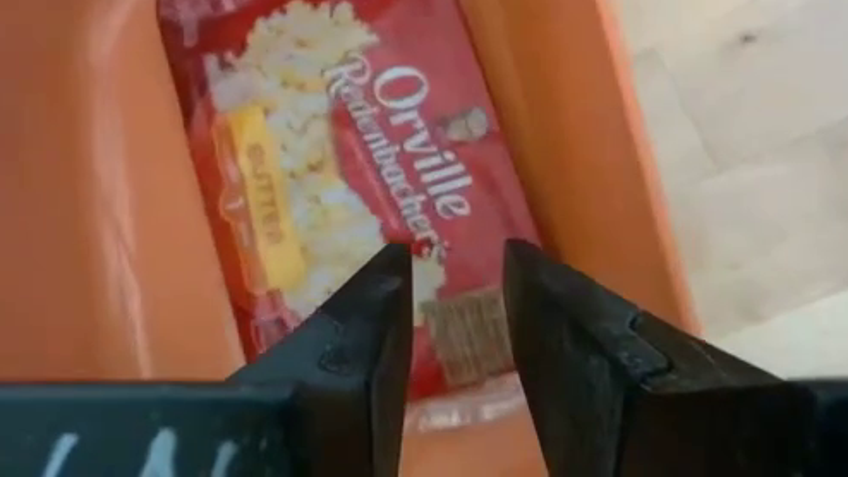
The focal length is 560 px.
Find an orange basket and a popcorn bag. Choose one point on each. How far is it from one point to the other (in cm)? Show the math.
Orange basket: pixel (38, 277), depth ≈ 16.0 cm
Popcorn bag: pixel (352, 158), depth ≈ 15.9 cm
Difference across the image ≈ 9.7 cm
Depth difference = 16.0 - 15.9 = 0.1 cm
Total distance = √(difference across the image² + depth difference²) = √(9.7² + 0.1²) = 9.7 cm
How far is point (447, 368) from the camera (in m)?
0.145
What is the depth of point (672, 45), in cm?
18.2
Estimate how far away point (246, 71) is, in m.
0.172
